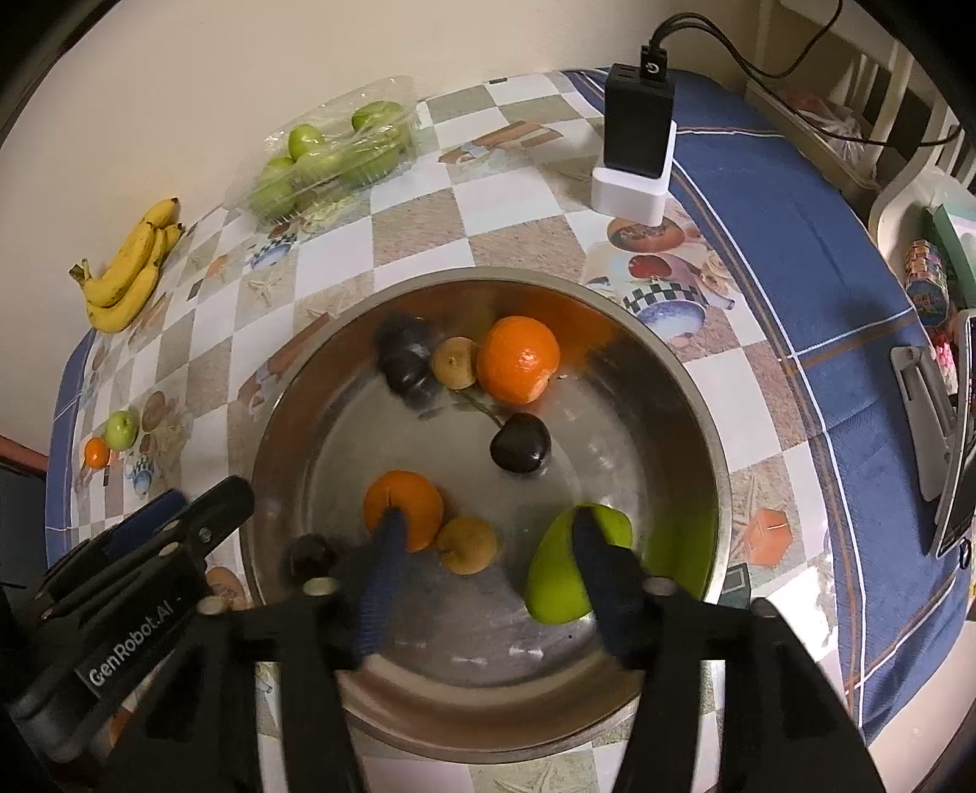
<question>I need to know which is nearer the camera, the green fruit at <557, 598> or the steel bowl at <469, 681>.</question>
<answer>the green fruit</answer>
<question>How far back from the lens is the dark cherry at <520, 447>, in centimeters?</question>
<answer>16.3 cm</answer>
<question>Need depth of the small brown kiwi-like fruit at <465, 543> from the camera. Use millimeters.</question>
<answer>153 mm</answer>
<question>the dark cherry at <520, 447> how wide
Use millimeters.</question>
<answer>24 mm</answer>
